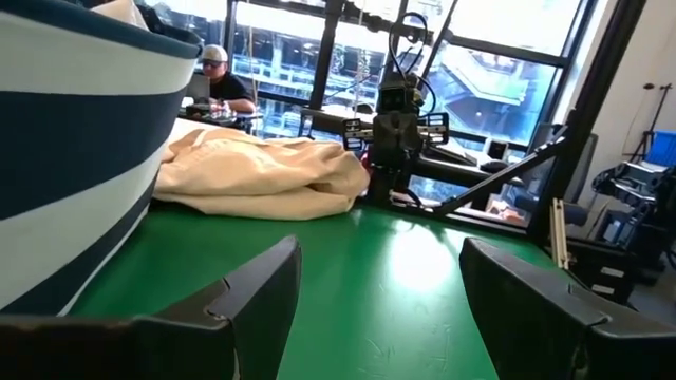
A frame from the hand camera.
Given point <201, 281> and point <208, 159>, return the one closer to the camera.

point <201, 281>

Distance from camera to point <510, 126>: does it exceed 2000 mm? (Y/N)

Y

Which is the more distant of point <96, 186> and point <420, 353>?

point <420, 353>

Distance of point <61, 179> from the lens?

192 mm

